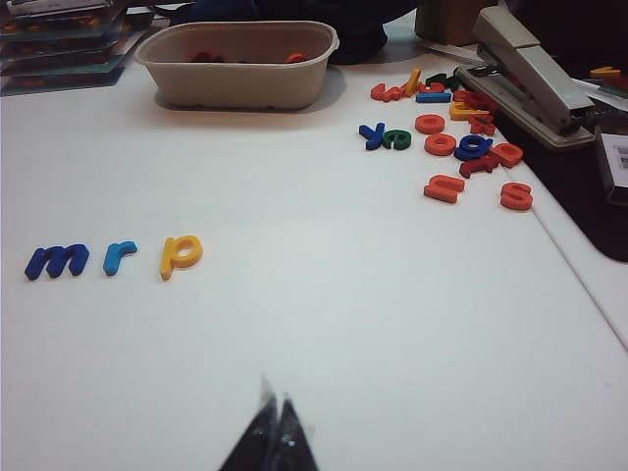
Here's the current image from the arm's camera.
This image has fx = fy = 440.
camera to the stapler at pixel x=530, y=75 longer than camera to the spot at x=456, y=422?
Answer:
Yes
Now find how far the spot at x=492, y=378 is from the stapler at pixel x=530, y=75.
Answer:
Just about 256 mm.
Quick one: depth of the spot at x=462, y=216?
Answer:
It's about 296 mm away.
